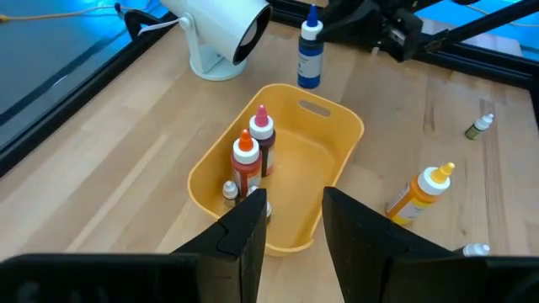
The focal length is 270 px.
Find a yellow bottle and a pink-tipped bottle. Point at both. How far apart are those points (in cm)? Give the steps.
Yellow bottle: at (424, 189), depth: about 28.7 cm
Pink-tipped bottle: at (261, 122), depth: about 29.9 cm
Offset in the image plane: about 18.7 cm
Depth offset = 29.9 - 28.7 = 1.2 cm
Straight-line distance = sqrt(offset in the image plane^2 + depth offset^2) = sqrt(18.7^2 + 1.2^2) = 18.7 cm
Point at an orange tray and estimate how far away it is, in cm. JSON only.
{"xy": [318, 127], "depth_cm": 39.2}
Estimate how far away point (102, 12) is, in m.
2.096
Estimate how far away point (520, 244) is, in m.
0.343
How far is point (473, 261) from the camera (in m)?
0.038
